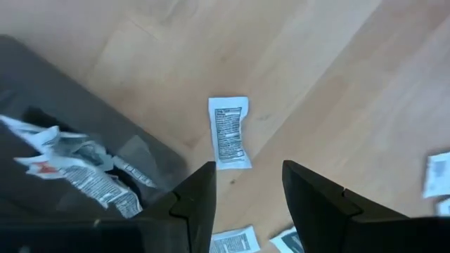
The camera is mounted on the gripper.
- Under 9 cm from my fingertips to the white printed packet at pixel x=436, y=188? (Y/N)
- N
